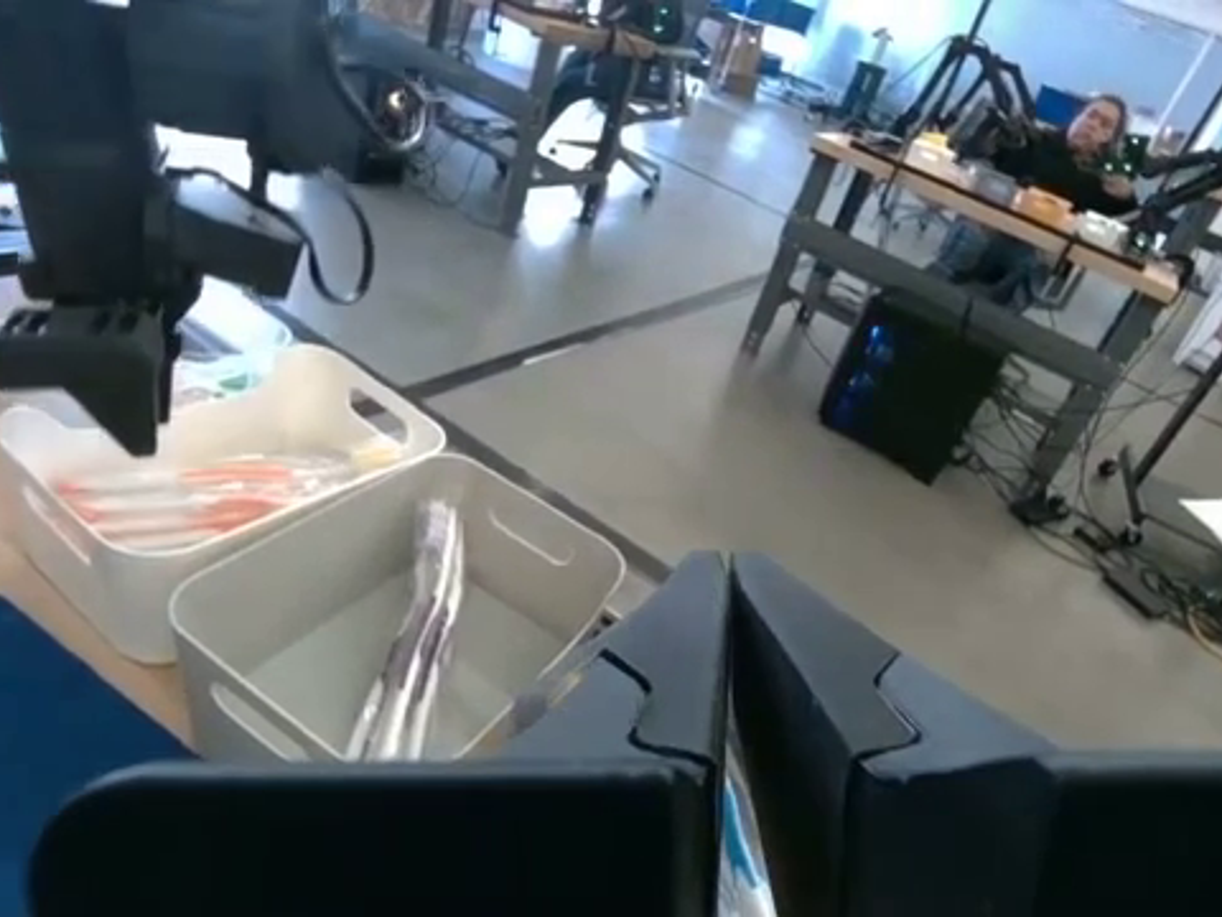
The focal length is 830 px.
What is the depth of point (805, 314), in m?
3.459
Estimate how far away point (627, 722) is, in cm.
6.3
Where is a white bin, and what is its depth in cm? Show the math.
Position in the image: (288, 615)
Edges: (194, 724), (592, 535)
Size in pixels = √((592 - 194)² + (724 - 535)²) = 441 px
Physical size ≈ 21.3 cm
Distance from the camera = focal length · physical size / size in pixels = 830 · 21.3 / 441 = 40.1 cm
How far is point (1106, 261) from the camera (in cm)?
246.4
